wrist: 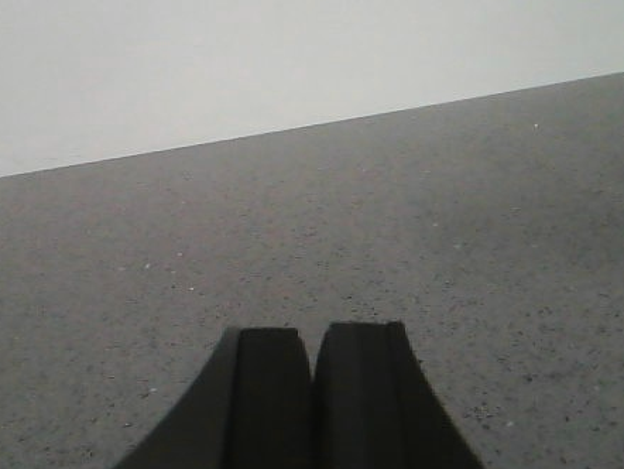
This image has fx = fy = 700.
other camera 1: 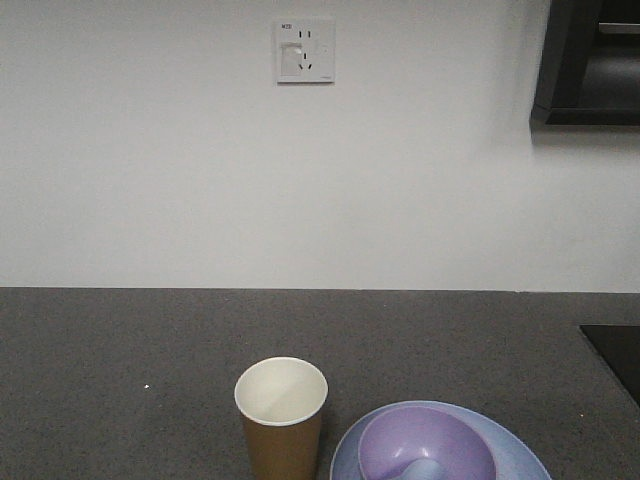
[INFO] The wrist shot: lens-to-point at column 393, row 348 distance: 109mm
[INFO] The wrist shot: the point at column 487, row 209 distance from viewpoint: 451mm
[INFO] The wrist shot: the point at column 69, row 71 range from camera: 660mm
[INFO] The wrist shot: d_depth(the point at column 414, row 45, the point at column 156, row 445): 590mm
